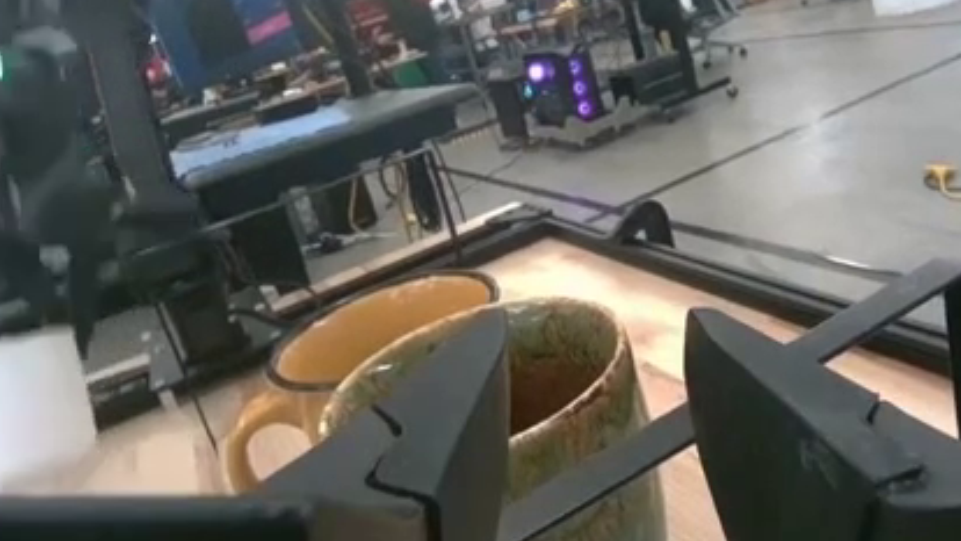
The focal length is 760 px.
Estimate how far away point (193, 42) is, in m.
1.236
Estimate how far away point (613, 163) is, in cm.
442.4
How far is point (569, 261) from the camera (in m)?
0.760
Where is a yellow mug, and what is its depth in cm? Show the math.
Location: (323, 351)
Opposite edges: (223, 448), (451, 273)
Apparent size = √((451 - 223)² + (448 - 273)²) = 287 px
Real size ≈ 13.1 cm
Distance = focal length × real size / apparent size = 760 × 13.1 / 287 = 34.7 cm
